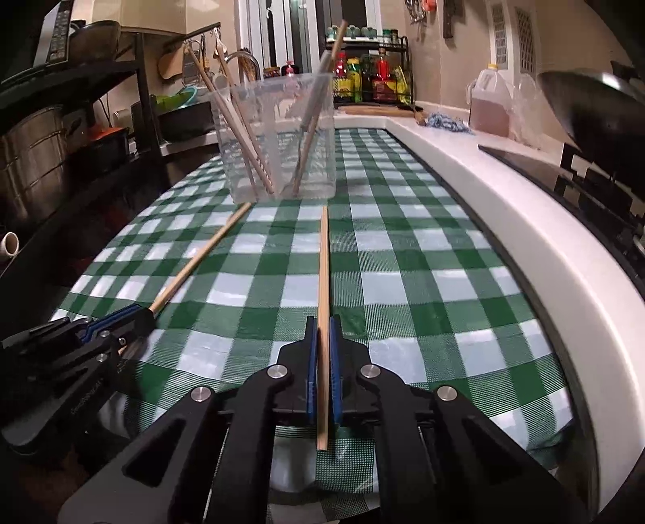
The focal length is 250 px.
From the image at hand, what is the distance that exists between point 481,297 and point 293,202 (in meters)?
0.231

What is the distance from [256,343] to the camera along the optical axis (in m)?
0.144

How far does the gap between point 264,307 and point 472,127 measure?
82.2 centimetres

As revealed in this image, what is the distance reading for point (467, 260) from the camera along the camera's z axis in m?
0.191

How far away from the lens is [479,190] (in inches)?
8.25

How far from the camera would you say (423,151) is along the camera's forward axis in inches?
14.54

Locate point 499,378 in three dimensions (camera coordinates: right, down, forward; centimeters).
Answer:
(10.5, 6.8, 10.7)

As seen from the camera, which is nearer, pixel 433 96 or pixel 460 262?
pixel 460 262

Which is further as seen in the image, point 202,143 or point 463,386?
point 202,143

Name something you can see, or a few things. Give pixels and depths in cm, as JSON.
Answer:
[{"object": "dark metal shelf rack", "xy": [142, 90], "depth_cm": 52.7}, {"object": "container", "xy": [278, 137], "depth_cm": 25.8}]

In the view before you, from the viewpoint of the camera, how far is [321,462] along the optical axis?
0.086 meters

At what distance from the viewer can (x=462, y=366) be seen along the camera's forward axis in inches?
4.68

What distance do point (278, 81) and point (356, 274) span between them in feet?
0.717

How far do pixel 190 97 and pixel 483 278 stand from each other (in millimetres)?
1392

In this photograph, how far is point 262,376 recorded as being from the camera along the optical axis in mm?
76

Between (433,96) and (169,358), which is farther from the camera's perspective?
(433,96)

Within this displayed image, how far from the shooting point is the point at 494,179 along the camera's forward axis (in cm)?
20.5

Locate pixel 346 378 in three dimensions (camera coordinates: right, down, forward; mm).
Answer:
(8, 39, 78)
